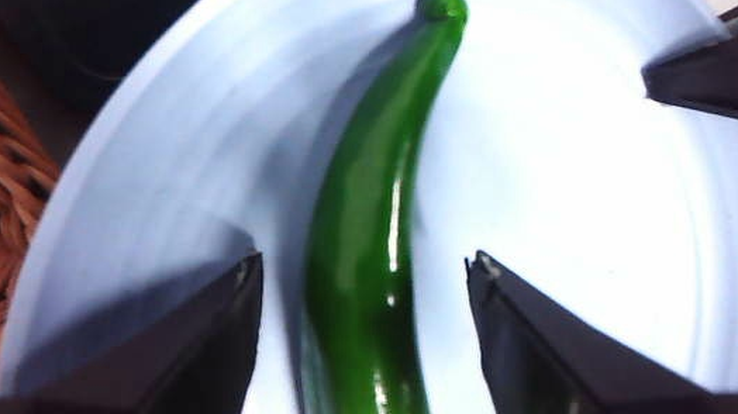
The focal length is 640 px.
Looking at the image, the plate @ (582, 172) is positioned relative to the pepper @ (372, 255) in this vertical direction: up.
To place the plate @ (582, 172) at the pepper @ (372, 255), the robot would have to move it horizontally to the left in the image.
Pushing the plate @ (582, 172) to the pepper @ (372, 255) moves it, in depth from the camera, closer
